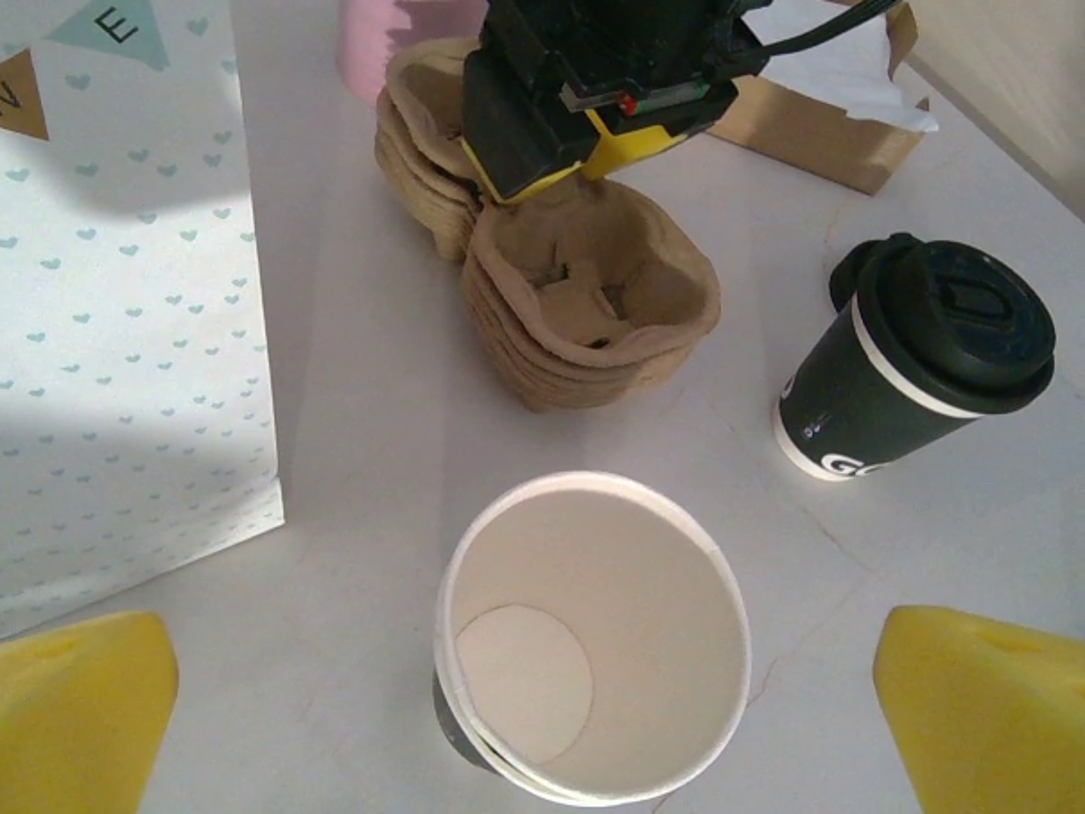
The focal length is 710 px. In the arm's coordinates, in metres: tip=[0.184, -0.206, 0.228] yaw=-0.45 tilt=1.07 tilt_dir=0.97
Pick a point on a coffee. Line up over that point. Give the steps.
Coffee: pixel (924, 357)
Going straight down, the gripper lands at: (386, 786)
Error right in the image ~ 0.200 m
Error up in the image ~ 0.149 m
Image right, in the arm's axes = (cos(yaw), sin(yaw)) = (cos(-0.45), sin(-0.45)) = (0.900, -0.435)
Image up, in the arm's axes = (-sin(yaw), cos(yaw)) = (0.435, 0.900)
Move = error right * image right + error up * image up = 0.200 * (0.900, -0.435) + 0.149 * (0.435, 0.900) = (0.245, 0.047) m
New position = tip + move = (0.184, -0.206) + (0.245, 0.047) = (0.429, -0.159) m
Distance to move = sqrt(0.245**2 + 0.047**2) = 0.249 m
Lined up before moving (within 0.02 m)? 0.249 >= 0.02, so no
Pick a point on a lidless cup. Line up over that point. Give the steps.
Lidless cup: pixel (592, 635)
Going straight down, the gripper lands at: (386, 786)
Error right in the image ~ 0.074 m
Error up in the image ~ 0.051 m
Image right, in the arm's axes = (cos(yaw), sin(yaw)) = (cos(-0.45), sin(-0.45)) = (0.900, -0.435)
Image up, in the arm's axes = (-sin(yaw), cos(yaw)) = (0.435, 0.900)
Move = error right * image right + error up * image up = 0.074 * (0.900, -0.435) + 0.051 * (0.435, 0.900) = (0.089, 0.014) m
New position = tip + move = (0.184, -0.206) + (0.089, 0.014) = (0.273, -0.192) m
Distance to move = sqrt(0.089**2 + 0.014**2) = 0.090 m
Lined up before moving (within 0.02 m)? 0.090 >= 0.02, so no
